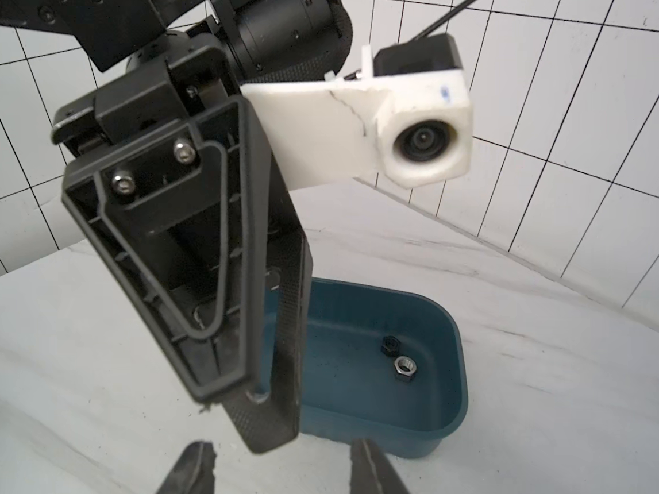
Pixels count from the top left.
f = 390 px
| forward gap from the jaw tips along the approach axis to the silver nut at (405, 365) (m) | 0.283 |
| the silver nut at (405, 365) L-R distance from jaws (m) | right by 0.143 |
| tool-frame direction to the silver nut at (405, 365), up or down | down |
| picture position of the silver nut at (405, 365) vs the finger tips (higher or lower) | higher |
